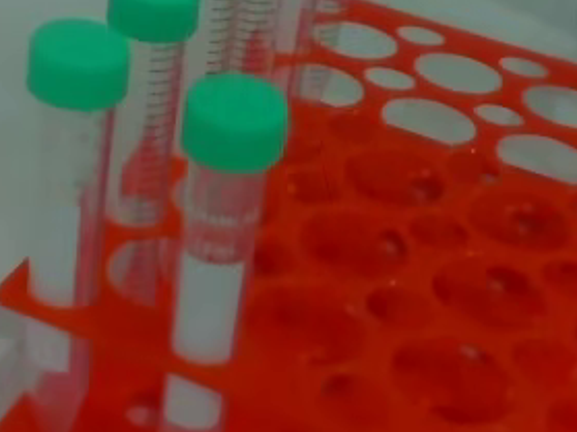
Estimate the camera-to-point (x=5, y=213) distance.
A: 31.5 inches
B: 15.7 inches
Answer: B: 15.7 inches
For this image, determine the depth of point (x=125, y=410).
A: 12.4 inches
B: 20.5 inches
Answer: A: 12.4 inches
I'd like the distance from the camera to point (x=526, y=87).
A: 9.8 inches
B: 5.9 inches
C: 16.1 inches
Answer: C: 16.1 inches
